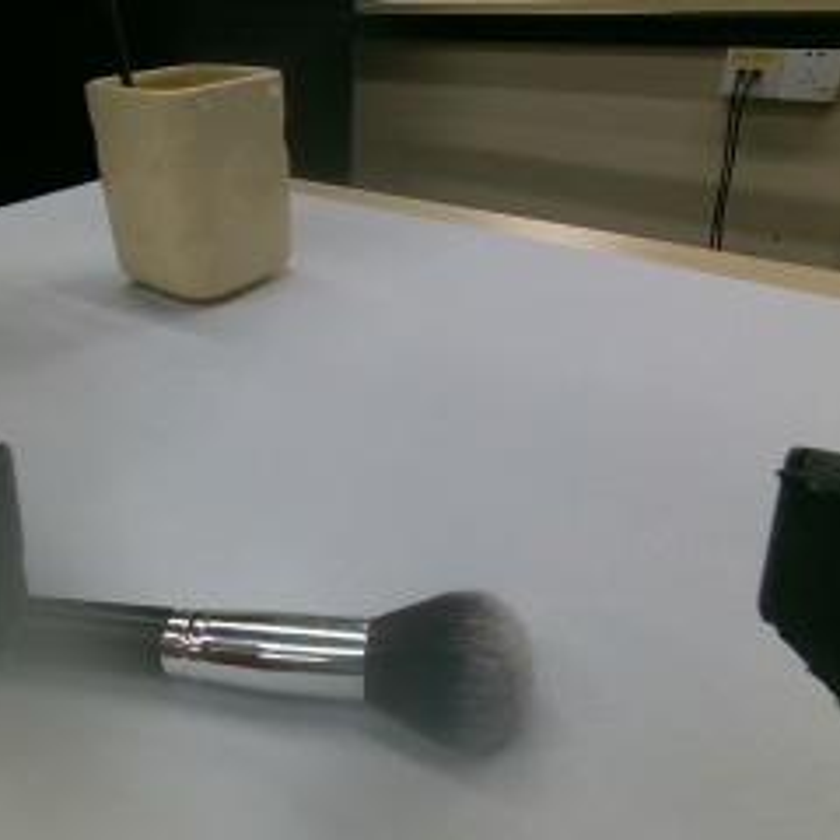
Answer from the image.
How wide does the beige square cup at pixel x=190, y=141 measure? around 9.7 centimeters
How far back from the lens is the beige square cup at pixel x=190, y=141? around 36.2 centimeters
